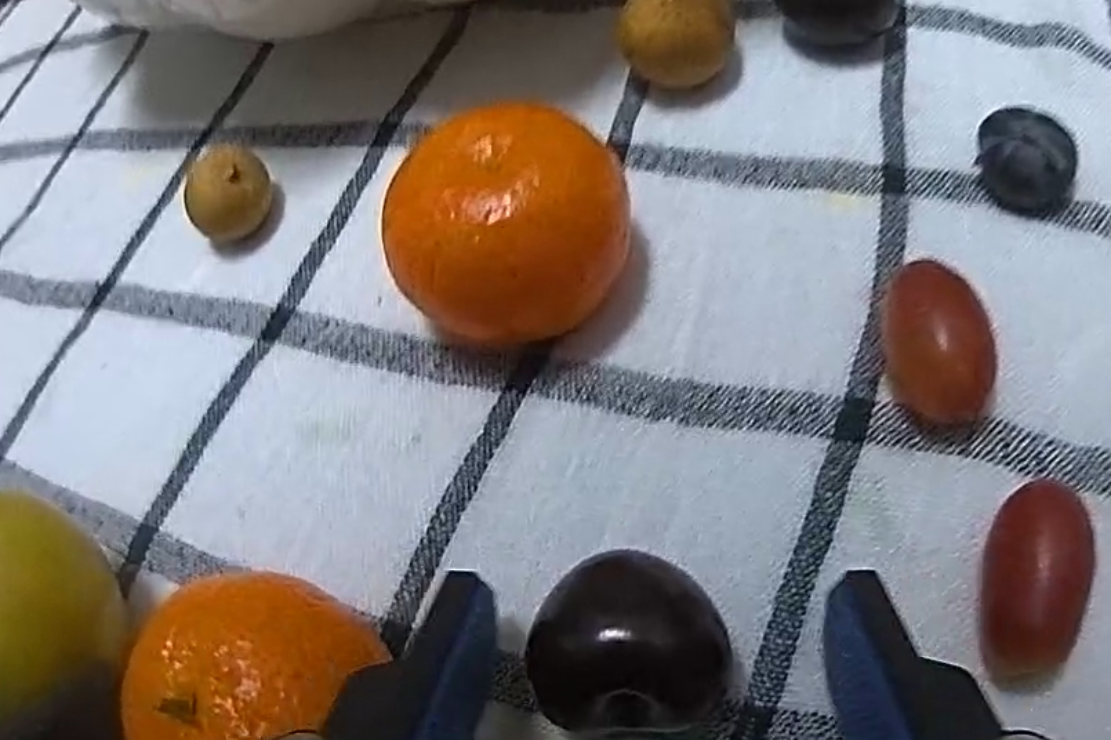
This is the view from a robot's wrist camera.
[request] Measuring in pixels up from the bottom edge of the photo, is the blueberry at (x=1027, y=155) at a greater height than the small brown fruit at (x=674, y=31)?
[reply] no
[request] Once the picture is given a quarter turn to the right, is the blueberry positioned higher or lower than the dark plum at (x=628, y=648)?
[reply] lower
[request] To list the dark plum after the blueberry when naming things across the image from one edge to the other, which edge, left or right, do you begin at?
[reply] right
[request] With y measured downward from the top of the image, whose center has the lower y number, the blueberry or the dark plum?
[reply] the blueberry
